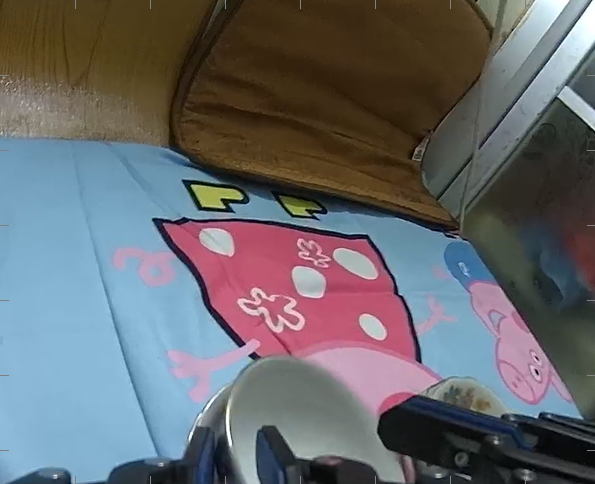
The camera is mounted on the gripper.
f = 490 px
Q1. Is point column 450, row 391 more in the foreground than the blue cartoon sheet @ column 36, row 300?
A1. no

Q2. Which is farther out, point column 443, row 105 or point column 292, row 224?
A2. point column 443, row 105

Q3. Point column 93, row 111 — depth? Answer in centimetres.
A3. 39 cm

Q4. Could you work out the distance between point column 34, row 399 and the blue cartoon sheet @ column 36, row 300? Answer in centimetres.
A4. 6 cm

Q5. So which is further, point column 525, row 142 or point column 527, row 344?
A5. point column 525, row 142

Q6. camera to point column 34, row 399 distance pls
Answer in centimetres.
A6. 18 cm

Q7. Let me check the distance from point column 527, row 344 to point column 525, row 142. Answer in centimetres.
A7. 33 cm

